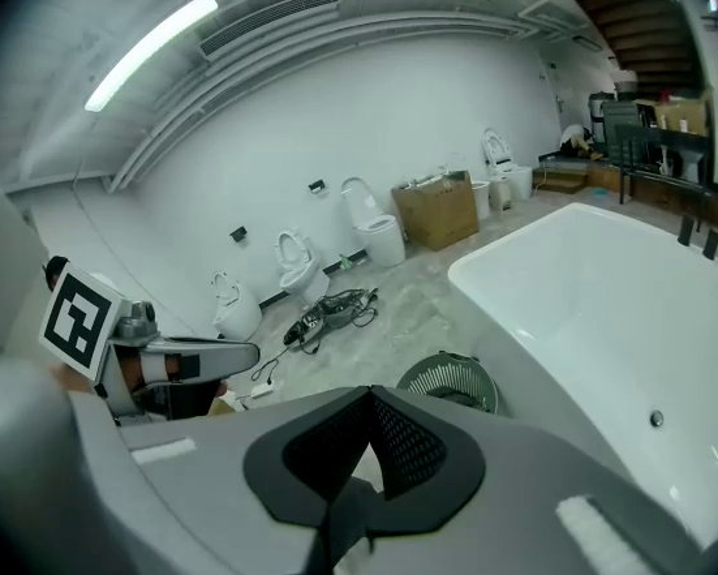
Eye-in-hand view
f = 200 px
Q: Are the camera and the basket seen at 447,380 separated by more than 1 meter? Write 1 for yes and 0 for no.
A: 0
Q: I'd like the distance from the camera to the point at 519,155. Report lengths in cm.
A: 210.0 centimeters.
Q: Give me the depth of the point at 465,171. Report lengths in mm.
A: 1516 millimeters.
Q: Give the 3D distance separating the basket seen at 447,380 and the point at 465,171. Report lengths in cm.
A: 177.6 centimeters.
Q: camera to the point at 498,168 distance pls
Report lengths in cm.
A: 199.7 centimeters.
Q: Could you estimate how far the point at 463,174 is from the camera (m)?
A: 1.512 meters.
